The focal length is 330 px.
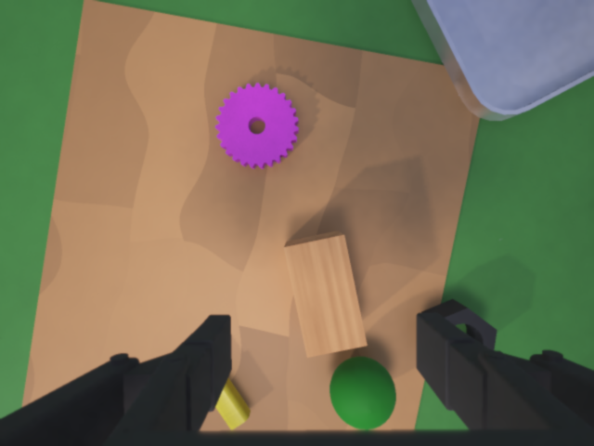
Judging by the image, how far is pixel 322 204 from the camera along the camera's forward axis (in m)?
0.218

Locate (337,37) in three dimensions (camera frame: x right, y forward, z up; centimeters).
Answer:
(2.6, 21.4, 11.9)

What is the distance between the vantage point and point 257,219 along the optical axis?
21.9cm

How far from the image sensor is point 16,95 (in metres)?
0.219

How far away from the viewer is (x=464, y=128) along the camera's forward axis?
214mm

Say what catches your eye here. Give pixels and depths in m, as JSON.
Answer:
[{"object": "block", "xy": [325, 294], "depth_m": 0.186}, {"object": "gear", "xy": [253, 111], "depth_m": 0.206}, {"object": "plug", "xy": [232, 406], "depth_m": 0.212}, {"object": "ball", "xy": [363, 393], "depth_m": 0.185}]

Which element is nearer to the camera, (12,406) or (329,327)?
(329,327)

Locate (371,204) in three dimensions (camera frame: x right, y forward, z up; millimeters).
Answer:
(49, 217, 12)

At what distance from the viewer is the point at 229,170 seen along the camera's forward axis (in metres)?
0.218

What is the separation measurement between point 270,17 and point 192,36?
0.170ft

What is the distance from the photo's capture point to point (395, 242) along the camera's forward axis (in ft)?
0.716

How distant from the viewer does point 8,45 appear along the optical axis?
8.56 inches

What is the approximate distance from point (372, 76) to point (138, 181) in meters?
0.167

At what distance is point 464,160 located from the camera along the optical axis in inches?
8.48

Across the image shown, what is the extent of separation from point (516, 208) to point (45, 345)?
0.327m

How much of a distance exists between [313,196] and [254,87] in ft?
0.252

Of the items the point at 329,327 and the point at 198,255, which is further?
the point at 198,255
